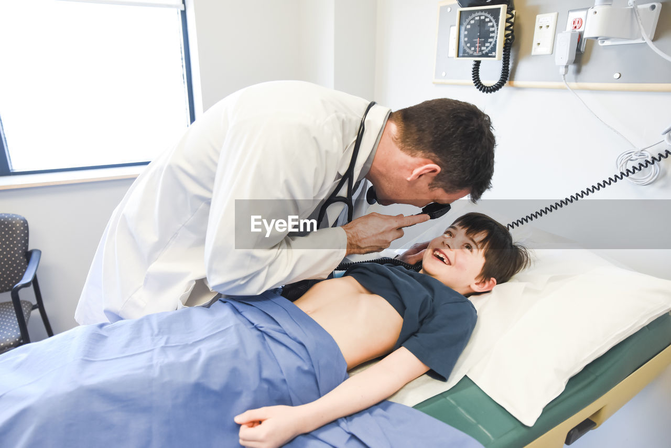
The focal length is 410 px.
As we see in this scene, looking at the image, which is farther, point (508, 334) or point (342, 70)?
point (342, 70)

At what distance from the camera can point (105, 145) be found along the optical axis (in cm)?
254

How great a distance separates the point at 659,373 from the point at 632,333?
0.80 ft

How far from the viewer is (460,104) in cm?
108

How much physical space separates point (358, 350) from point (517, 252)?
25.4 inches

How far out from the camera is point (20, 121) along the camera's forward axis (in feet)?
7.51

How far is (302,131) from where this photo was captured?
0.97 m

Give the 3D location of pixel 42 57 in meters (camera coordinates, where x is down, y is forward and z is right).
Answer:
(-0.91, 2.24, -1.60)

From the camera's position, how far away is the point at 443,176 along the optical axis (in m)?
1.09

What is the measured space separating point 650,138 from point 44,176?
9.04 feet

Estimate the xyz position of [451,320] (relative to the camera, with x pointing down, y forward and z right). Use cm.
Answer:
(26, 111, 31)

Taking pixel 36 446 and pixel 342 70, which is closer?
pixel 36 446

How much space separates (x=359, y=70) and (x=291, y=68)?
538 millimetres

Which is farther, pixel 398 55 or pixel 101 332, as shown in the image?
pixel 398 55

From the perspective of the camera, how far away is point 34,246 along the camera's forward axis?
7.22ft

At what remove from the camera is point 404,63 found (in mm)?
2057

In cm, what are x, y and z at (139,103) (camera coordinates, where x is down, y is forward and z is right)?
(-75, 256, -122)

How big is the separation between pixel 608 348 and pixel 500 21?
1095 millimetres

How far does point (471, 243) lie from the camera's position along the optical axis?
4.35 ft

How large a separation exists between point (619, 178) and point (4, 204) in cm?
271

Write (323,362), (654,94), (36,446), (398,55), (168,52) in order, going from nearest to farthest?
(36,446)
(323,362)
(654,94)
(398,55)
(168,52)

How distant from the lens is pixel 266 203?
0.95 m

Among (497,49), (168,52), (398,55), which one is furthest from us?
(168,52)
